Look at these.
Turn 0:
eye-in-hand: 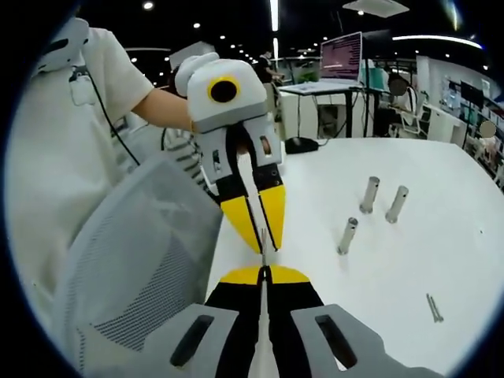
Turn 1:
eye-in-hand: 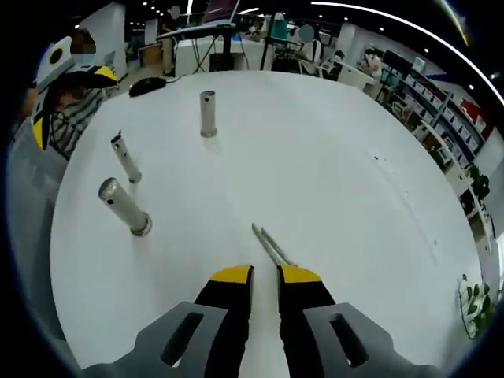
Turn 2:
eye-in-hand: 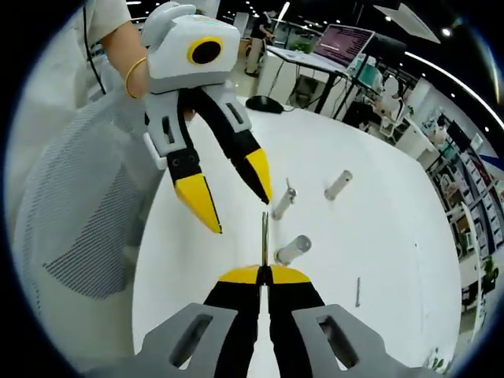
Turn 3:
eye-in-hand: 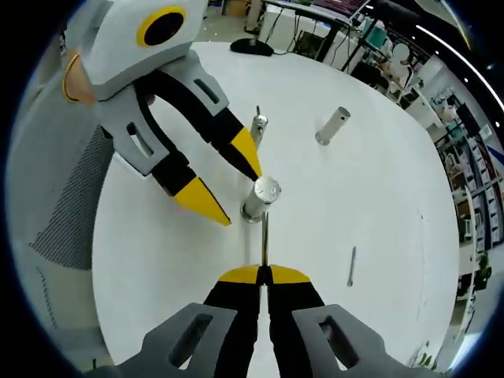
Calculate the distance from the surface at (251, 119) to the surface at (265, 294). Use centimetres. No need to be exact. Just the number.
22
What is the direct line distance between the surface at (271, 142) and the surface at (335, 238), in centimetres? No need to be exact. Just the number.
15
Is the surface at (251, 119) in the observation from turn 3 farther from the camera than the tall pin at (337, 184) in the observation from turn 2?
nope
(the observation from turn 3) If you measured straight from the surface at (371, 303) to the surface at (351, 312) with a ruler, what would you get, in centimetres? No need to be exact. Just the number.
4
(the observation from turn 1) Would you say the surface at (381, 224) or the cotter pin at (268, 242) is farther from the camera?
surface at (381, 224)
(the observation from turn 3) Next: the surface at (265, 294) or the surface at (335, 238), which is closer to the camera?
surface at (265, 294)
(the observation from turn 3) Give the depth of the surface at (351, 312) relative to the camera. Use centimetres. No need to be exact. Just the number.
15
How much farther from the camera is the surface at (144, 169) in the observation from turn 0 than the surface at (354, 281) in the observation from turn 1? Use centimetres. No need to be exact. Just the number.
7
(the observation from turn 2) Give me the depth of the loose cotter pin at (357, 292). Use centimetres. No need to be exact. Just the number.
20
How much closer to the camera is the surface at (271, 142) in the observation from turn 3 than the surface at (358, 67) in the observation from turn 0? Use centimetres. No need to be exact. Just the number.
19
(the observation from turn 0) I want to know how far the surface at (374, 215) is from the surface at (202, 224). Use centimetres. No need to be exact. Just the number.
30
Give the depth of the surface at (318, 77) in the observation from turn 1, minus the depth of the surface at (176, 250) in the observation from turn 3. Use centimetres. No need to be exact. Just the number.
159
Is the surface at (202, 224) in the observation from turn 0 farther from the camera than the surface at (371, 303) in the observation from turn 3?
yep
